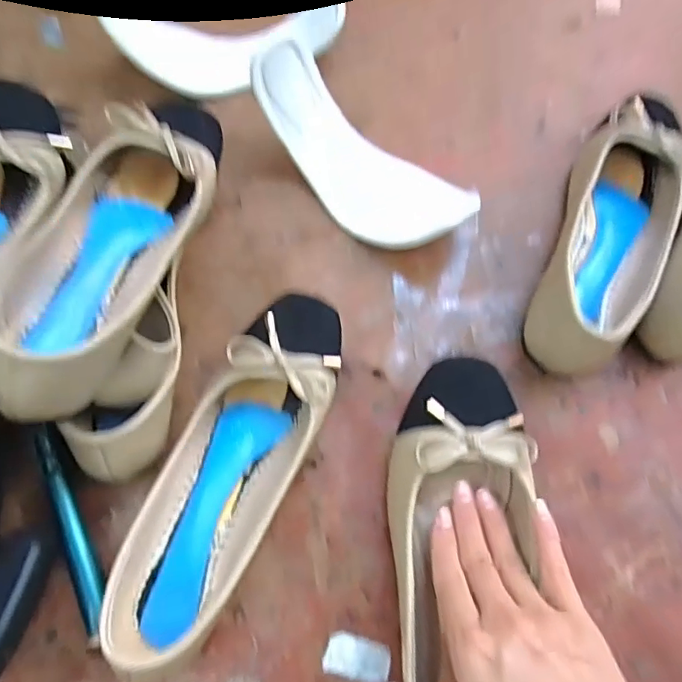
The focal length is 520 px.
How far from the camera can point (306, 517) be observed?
34.4 cm

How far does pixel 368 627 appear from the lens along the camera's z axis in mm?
324

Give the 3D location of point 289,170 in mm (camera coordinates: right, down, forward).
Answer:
(-42, -141, 427)

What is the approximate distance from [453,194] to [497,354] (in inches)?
4.83

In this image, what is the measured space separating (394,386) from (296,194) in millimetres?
175

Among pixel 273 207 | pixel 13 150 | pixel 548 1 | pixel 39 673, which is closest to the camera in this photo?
pixel 13 150

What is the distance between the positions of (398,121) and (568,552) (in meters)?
0.36

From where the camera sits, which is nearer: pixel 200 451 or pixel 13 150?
pixel 13 150

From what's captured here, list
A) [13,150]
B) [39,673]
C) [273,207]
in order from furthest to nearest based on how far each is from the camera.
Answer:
[273,207] → [39,673] → [13,150]

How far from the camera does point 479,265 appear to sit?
40.5cm

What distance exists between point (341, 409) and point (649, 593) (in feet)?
0.75

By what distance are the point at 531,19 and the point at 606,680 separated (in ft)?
1.73

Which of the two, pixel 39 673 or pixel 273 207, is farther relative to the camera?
pixel 273 207

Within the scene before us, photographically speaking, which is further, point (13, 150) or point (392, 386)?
point (392, 386)

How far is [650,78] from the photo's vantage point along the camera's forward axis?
1.527ft

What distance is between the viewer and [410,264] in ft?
1.32

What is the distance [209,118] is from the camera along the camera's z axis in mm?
372

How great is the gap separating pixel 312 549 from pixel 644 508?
0.731 ft

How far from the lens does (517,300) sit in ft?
1.28

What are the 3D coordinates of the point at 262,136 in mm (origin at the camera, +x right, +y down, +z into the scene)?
(-67, -173, 439)

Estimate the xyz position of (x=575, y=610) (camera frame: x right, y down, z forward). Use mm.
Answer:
(120, 138, 265)

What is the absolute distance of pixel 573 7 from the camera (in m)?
0.49

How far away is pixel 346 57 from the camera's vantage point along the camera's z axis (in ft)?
1.52
